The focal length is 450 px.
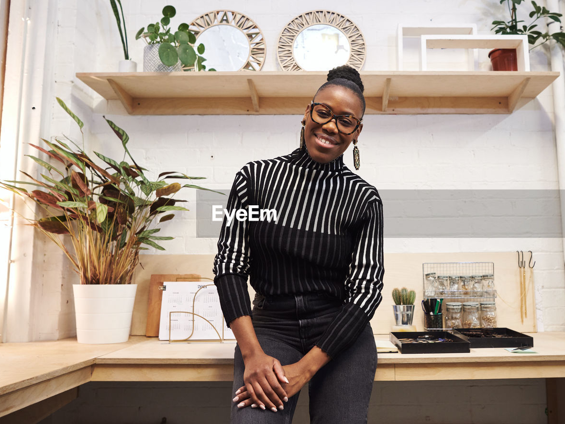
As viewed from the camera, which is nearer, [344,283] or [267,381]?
[267,381]

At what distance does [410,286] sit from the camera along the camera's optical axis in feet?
6.93

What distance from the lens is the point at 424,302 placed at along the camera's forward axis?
1953mm

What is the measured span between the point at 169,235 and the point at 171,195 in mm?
196

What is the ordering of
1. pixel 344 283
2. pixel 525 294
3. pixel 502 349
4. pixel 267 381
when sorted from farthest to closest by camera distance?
pixel 525 294 > pixel 502 349 > pixel 344 283 > pixel 267 381

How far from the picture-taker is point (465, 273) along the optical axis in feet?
7.00

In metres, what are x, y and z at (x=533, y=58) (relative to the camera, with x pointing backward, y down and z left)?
(-2.28, -0.77, -1.26)

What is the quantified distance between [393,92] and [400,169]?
14.7 inches

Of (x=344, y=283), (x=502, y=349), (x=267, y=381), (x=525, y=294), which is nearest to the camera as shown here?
(x=267, y=381)

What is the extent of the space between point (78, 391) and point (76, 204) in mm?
913

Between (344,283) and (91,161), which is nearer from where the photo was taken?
(344,283)

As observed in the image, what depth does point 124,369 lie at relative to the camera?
150cm

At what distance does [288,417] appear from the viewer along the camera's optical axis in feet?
3.67

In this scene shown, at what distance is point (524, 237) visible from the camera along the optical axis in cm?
217

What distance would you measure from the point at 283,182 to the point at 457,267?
1.19 metres

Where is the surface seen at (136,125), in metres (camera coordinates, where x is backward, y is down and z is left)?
(-2.27, -0.43, 0.73)

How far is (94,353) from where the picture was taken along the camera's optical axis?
1.57 metres

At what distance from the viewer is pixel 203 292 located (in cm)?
200

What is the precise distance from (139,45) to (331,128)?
1487 mm

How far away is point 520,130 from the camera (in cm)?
223

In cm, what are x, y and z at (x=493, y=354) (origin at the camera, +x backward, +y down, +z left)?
(-151, 48, -70)

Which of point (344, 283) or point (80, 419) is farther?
point (80, 419)

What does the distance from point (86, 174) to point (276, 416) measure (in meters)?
1.49
